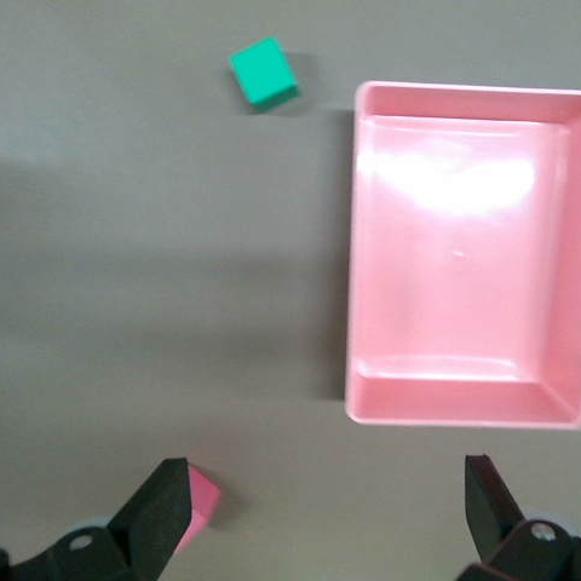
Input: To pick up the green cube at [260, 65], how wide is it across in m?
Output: Around 0.050 m
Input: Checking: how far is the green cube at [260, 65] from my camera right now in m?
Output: Around 0.453 m
